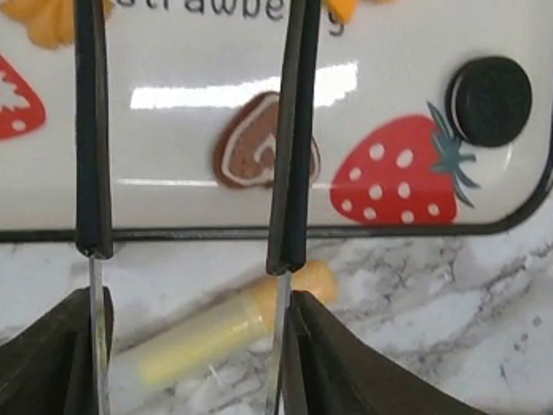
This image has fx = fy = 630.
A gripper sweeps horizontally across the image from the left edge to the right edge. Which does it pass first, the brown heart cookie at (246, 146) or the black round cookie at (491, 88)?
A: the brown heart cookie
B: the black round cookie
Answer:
A
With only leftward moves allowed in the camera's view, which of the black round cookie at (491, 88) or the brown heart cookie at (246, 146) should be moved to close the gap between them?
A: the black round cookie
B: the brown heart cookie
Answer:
A
